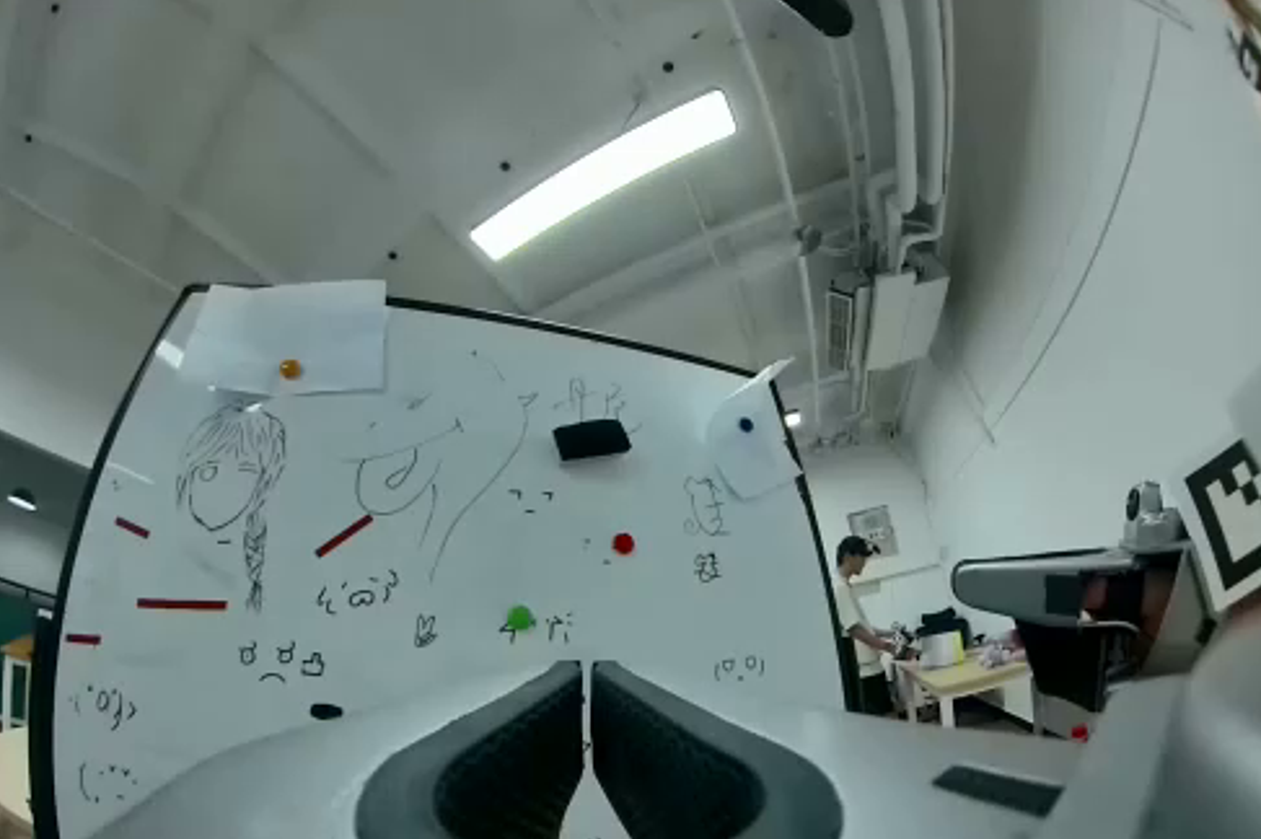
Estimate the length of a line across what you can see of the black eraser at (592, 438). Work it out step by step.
Physical size: about 11.0 cm
Edge pixels: (554, 444), (626, 434)
Apparent size = sqrt((626 - 554)^2 + (444 - 434)^2) = 73 px
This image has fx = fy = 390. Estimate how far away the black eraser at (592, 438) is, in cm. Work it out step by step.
Distance from the camera = focal length * physical size / apparent size = 390 * 11.0 / 73 = 58.8 cm
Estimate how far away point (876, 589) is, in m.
3.588
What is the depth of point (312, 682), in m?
0.353
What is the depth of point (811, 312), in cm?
223.0
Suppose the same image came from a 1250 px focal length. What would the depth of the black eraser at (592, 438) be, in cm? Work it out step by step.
Distance from the camera = focal length * physical size / apparent size = 1250 * 11.0 / 73 = 188.4 cm
